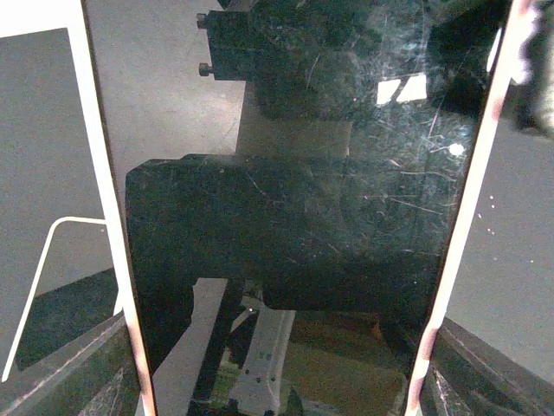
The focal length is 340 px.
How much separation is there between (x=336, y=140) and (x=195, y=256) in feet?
0.138

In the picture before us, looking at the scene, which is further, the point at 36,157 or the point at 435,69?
the point at 36,157

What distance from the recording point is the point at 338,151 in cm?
7.1

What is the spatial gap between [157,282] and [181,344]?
18mm

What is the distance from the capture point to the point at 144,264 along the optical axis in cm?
8.1

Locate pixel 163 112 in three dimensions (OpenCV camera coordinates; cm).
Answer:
(-2.3, -2.0, 6.9)

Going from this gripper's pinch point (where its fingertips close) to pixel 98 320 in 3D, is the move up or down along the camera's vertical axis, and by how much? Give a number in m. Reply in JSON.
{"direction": "down", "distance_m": 0.062}

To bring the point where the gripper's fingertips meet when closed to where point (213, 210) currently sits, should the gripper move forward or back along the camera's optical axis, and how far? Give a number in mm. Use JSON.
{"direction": "back", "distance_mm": 18}

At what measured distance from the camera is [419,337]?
8.2 cm

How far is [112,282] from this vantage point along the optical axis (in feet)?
1.013

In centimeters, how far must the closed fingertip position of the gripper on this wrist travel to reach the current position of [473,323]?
37.6

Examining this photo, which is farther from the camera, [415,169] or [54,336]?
[54,336]

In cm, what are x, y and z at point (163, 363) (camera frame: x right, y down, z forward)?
(-3.0, 3.9, 8.7)

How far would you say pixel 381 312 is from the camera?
82 millimetres

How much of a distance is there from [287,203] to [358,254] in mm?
20

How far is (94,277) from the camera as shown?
0.306 m

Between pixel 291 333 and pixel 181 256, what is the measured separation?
0.111 ft

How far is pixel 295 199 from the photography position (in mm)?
76

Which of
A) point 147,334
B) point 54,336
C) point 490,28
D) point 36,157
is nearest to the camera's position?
point 490,28

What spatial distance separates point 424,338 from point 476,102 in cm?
5.7

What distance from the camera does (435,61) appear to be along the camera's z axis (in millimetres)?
64

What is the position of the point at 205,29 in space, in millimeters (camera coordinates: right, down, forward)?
(-14, -34, 64)

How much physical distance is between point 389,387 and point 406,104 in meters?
0.068

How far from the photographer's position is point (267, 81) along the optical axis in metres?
0.067

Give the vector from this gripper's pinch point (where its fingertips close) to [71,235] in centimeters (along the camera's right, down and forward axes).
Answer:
(-19.4, -1.0, 22.0)

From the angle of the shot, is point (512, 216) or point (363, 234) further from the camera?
point (512, 216)

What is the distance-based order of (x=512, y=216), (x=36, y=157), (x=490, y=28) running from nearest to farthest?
(x=490, y=28)
(x=36, y=157)
(x=512, y=216)
